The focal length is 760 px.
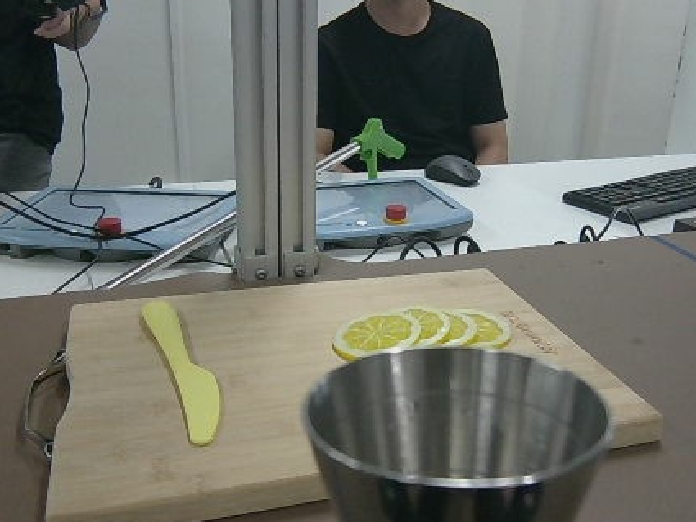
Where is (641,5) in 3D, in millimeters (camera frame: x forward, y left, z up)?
(2298, -901, 786)

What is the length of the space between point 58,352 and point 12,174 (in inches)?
40.21

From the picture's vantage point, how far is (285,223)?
2.041ft

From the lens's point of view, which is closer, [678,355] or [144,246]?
[678,355]

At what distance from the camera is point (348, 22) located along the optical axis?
67.07 inches

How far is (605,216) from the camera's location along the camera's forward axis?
119.1 cm

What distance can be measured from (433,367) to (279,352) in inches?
14.09

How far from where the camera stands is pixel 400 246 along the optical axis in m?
1.023

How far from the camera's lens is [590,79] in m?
2.523

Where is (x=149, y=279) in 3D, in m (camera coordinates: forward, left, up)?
(0.882, 0.225, -0.021)

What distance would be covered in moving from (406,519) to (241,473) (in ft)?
0.945

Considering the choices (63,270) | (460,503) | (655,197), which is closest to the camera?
(460,503)

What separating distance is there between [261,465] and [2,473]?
137 millimetres

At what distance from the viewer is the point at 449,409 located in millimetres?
144

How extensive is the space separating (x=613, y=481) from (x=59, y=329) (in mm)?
388

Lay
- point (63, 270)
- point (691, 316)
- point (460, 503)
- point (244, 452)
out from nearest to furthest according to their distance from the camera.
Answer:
point (460, 503)
point (244, 452)
point (691, 316)
point (63, 270)

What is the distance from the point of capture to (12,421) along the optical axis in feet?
1.469

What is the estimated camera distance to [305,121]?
601mm

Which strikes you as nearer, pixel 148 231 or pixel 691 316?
pixel 691 316

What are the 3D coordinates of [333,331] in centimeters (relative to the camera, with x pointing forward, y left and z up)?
(52.4, 1.0, -4.8)

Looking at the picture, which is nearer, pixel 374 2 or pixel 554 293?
pixel 554 293

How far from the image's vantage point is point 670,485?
0.399 meters

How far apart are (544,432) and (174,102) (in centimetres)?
244.4
